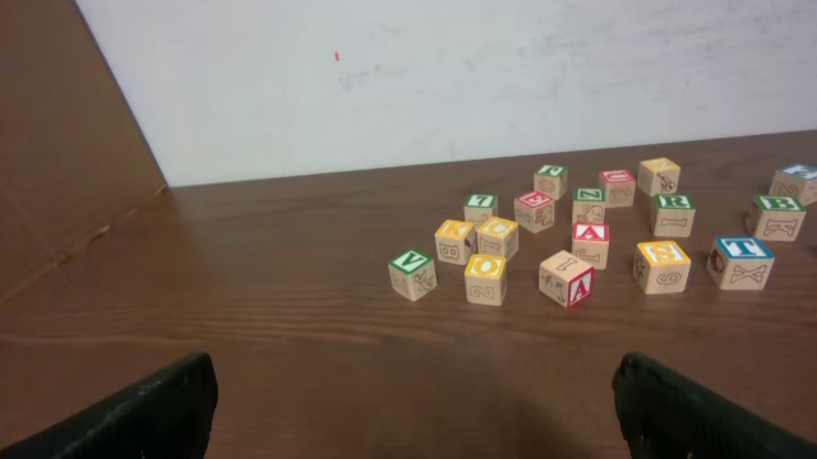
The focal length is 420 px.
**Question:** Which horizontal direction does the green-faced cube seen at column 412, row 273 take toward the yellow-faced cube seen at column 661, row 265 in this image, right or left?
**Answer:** right

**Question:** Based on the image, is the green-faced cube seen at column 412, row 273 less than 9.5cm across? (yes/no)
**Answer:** Yes

